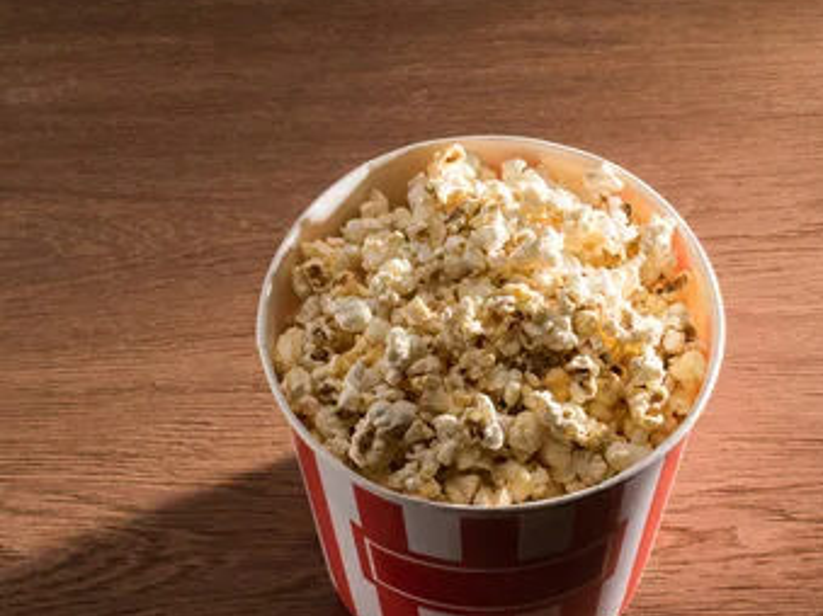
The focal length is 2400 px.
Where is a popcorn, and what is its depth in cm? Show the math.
Pixel: (494, 333)
Endpoints: (275, 348), (693, 328)
Size in the image = √((693 − 275)² + (348 − 328)²) = 418 px
Physical size ≈ 16.2 cm
Depth = focal length × physical size / size in the image = 2400 × 16.2 / 418 = 93.0 cm
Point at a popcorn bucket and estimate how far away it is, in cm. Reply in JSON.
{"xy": [486, 551], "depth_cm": 90.5}
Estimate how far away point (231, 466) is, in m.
1.080
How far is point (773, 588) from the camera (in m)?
1.043
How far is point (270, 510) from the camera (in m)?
1.065
